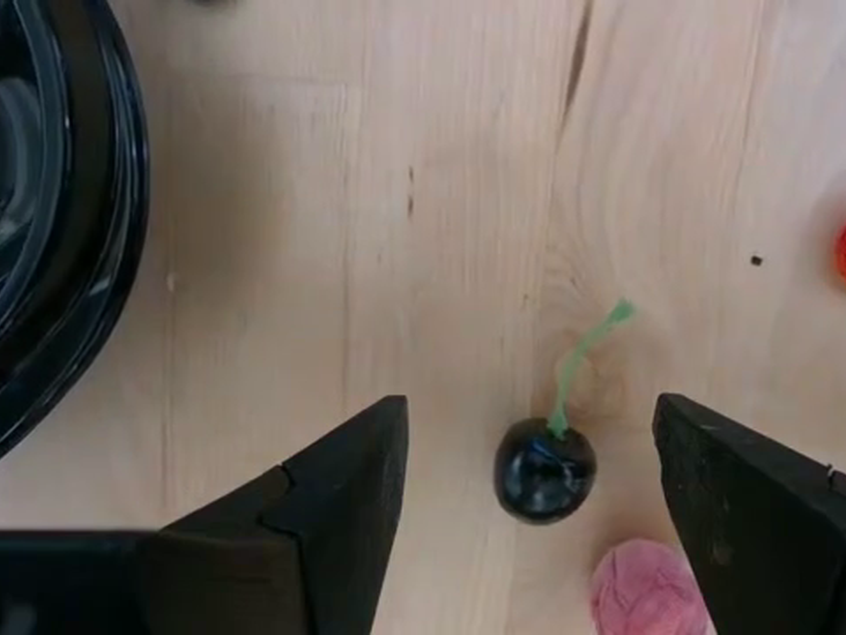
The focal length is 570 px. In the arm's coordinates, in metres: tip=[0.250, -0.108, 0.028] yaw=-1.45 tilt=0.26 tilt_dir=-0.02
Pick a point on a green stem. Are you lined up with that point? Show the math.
Green stem: at (566, 383)
Spot straight below the gripper: (499, 384)
Offset right in the image ≈ 0.017 m
Offset up in the image ≈ 0.000 m
Image right, in the arm's axes = (cos(yaw), sin(yaw)) = (cos(-1.45), sin(-1.45)) = (0.121, -0.993)
Image up, in the arm's axes = (-sin(yaw), cos(yaw)) = (0.993, 0.121)
Move = offset right × image right + offset up × image up = 0.017 × (0.121, -0.993) + 0.000 × (0.993, 0.121) = (0.002, -0.017) m
Target = tip + move = (0.250, -0.108) + (0.002, -0.017) = (0.252, -0.125) m
Length of the move = √(0.002² + (-0.017)²) = 0.017 m
Lined up (within 0.02 m)? 0.017 < 0.02, so yes
